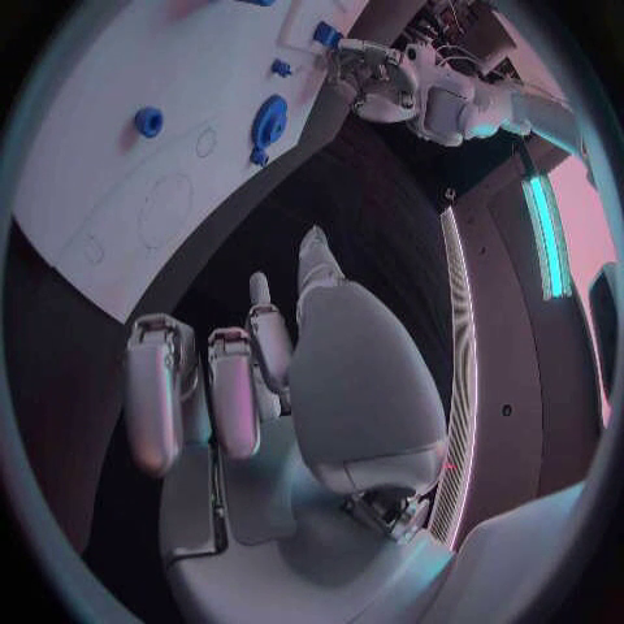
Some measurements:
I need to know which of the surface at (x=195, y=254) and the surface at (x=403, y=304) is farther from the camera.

the surface at (x=403, y=304)

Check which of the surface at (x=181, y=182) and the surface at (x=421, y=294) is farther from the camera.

the surface at (x=421, y=294)

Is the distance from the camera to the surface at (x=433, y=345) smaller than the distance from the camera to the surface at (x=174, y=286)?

no

